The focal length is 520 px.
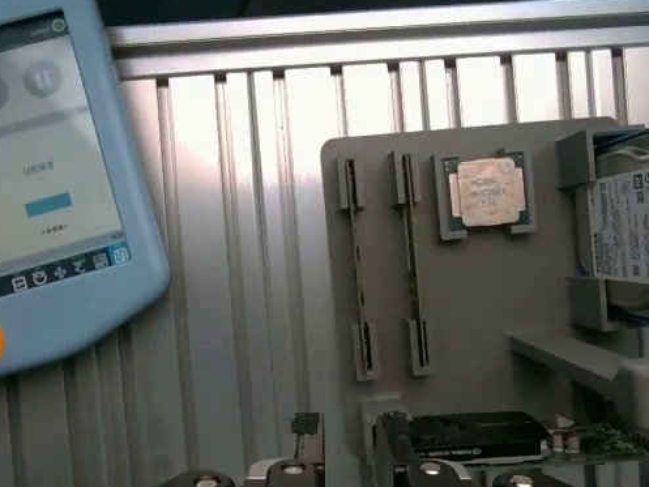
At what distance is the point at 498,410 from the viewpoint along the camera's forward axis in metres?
0.350

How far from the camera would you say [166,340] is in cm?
35.0

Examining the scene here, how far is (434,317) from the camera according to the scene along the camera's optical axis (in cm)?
35.0

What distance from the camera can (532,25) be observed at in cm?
36.6

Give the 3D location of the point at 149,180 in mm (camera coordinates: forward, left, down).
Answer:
(352, 120, -43)

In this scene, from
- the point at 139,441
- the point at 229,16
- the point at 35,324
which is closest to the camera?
the point at 35,324

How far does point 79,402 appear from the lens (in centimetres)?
34.9

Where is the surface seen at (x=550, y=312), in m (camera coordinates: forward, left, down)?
(0.353, -0.156, 0.048)

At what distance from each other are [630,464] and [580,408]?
65 millimetres

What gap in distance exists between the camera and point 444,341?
0.350 meters

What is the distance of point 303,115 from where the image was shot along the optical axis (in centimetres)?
35.8

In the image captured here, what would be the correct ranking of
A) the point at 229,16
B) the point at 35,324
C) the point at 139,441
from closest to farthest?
the point at 35,324 < the point at 139,441 < the point at 229,16

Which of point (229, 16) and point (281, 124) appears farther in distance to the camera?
point (229, 16)

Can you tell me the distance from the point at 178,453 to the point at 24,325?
0.131 m

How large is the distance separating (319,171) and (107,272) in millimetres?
152

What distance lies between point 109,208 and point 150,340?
0.095 metres

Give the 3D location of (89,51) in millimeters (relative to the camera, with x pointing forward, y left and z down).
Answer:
(321, 147, -120)

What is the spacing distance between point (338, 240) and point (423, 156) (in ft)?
0.269

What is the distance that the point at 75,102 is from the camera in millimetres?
322

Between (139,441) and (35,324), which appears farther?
(139,441)

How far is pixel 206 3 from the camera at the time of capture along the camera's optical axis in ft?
3.907

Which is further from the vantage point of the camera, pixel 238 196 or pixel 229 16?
pixel 229 16

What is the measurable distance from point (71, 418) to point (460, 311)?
27.7 centimetres
